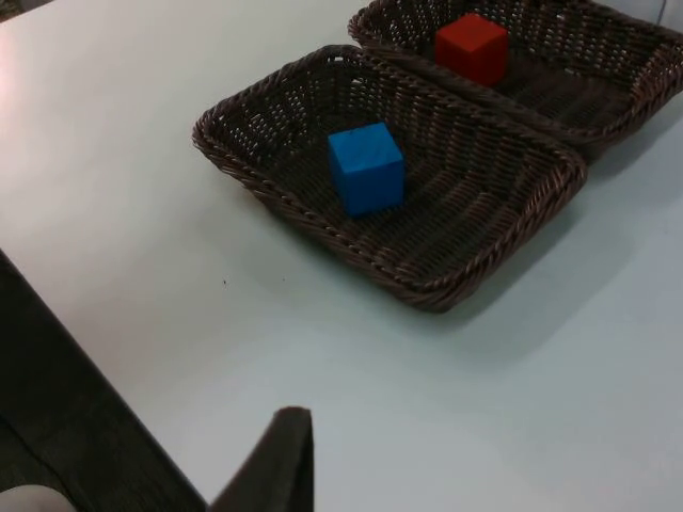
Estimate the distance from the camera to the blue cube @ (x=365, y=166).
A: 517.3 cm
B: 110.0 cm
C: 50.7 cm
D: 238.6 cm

C

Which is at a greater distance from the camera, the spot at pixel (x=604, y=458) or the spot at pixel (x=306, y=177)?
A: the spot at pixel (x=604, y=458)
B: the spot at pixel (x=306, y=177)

B

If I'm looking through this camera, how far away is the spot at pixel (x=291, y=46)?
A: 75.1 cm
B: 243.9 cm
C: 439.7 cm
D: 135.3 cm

A

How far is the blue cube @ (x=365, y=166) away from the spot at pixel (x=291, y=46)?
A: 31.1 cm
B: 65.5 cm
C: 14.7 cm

A

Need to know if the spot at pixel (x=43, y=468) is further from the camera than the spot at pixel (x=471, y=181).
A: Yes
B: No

A

